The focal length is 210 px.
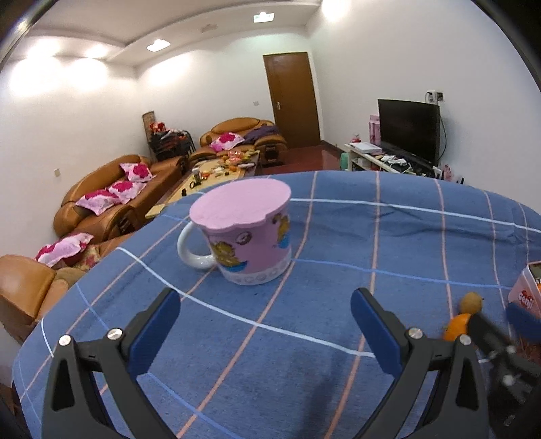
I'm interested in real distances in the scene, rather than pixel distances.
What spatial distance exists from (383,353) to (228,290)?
16.7 cm

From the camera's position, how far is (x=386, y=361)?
0.060 metres

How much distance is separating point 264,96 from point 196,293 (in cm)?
414.2

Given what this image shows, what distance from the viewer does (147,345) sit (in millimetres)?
65

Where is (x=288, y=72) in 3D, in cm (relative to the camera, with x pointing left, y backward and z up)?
(-47.3, -312.9, 308.7)

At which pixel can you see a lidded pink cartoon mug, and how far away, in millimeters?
(245, 233), 171 millimeters

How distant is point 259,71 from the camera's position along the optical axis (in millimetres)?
3107

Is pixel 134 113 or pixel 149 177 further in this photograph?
pixel 134 113

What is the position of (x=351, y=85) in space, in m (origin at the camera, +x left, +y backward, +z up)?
(-1.163, -2.079, 1.937)

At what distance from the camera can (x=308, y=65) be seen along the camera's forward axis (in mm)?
3040

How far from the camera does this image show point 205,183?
1556mm

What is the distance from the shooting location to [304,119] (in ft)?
11.970

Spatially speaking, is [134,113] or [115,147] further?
[134,113]

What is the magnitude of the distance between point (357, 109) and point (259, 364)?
2918mm

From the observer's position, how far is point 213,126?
3.613 metres

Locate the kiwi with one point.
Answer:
(471, 302)

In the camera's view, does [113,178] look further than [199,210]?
Yes

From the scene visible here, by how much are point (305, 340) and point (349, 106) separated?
122.52 inches

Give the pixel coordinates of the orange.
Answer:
(457,327)

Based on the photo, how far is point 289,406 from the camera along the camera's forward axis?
0.330ft
